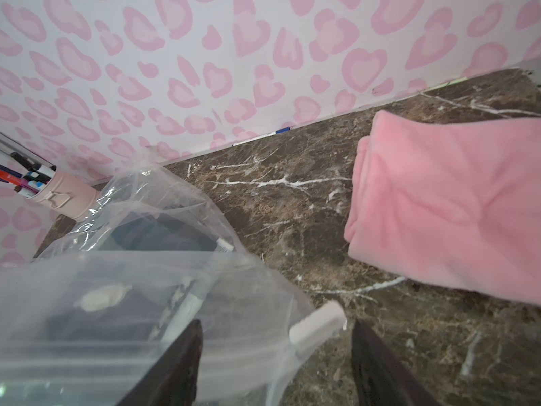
depth check: pixel [315, 151] beyond pixel [182, 129]?
[A] No [B] Yes
Answer:
[A]
Less than 9 inches from the camera: is that where pixel [348, 20] is?
[A] Yes [B] No
Answer:
[B]
Pixel [237, 215] is how far from the camera?
[A] 16 inches [B] 23 inches [C] 33 inches
Answer:
[A]
Does pixel [334, 27] sit beyond the 8.7 inches mark from the camera?
[A] Yes [B] No
Answer:
[A]
